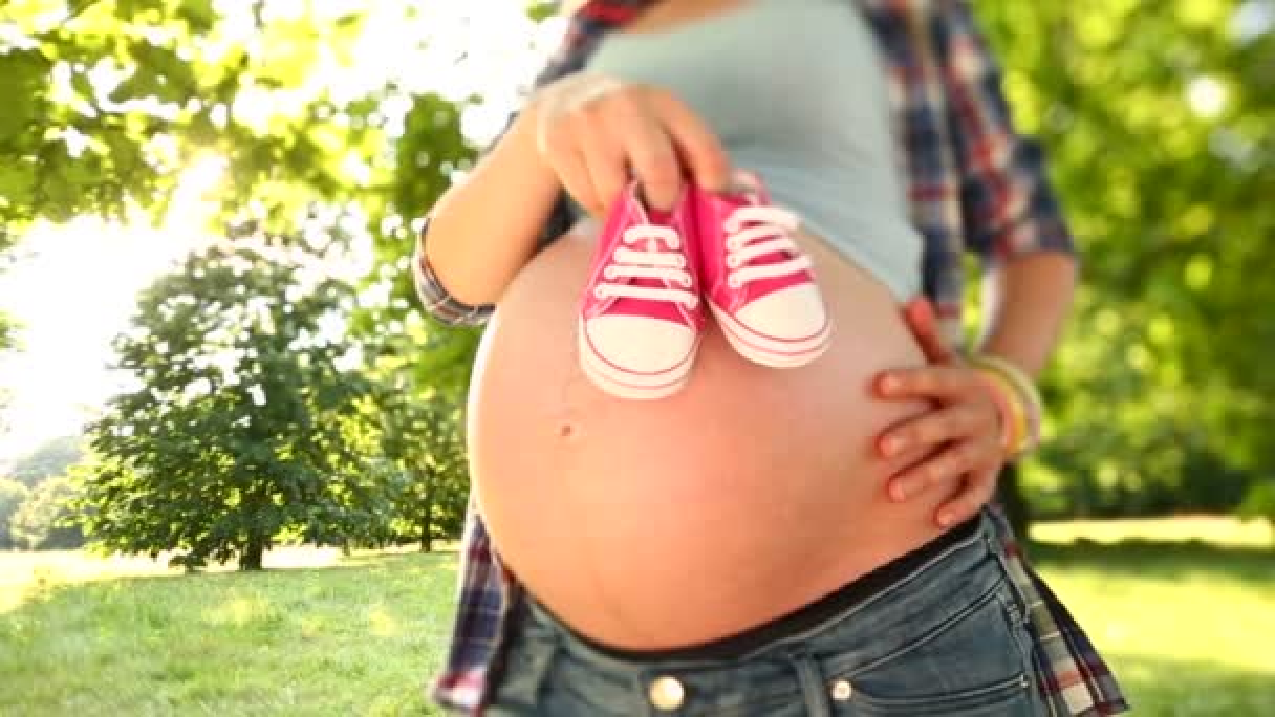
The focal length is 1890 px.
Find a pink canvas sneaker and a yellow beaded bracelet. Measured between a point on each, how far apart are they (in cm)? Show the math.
Pink canvas sneaker: at (642, 302), depth ≈ 86.2 cm
Yellow beaded bracelet: at (1013, 401), depth ≈ 108.7 cm
Offset across the image ≈ 22.0 cm
Depth offset = 108.7 - 86.2 = 22.5 cm
Distance = √(offset across the image² + depth offset²) = √(22.0² + 22.5²) = 31.5 cm
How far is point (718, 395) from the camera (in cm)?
94.5
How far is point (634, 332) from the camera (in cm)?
85.8
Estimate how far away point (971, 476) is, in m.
1.033
